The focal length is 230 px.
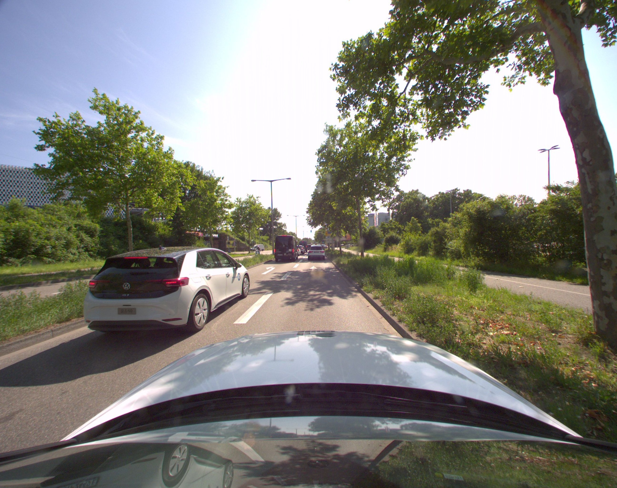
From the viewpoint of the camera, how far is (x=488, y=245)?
1310 cm

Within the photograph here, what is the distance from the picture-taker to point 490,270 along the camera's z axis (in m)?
12.4

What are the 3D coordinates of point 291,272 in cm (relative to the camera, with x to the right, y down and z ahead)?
(-128, 171, 1357)

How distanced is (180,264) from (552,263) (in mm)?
14477

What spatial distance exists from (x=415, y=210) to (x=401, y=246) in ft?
194

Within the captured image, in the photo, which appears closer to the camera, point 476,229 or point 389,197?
point 476,229

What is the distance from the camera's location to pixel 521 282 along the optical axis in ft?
27.7

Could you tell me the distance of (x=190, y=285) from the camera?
13.0 feet

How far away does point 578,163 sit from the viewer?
289 cm

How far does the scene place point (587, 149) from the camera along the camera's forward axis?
286cm

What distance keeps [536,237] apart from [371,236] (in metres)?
36.0

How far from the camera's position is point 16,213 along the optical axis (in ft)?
70.9

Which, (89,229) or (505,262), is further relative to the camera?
(89,229)

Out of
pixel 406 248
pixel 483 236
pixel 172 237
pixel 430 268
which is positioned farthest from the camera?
pixel 172 237

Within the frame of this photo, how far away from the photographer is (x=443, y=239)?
19.9m

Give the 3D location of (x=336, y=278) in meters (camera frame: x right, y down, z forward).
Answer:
(1.10, 1.66, 10.83)

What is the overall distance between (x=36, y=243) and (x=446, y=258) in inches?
1366

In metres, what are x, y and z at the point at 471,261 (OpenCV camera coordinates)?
(10.24, 1.17, 14.90)

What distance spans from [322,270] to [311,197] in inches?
766

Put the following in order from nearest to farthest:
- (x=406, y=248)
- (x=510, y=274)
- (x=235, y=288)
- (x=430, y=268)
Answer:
1. (x=235, y=288)
2. (x=430, y=268)
3. (x=510, y=274)
4. (x=406, y=248)

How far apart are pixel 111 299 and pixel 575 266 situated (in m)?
15.1

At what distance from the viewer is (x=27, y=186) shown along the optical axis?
246ft

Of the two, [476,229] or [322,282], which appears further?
[476,229]
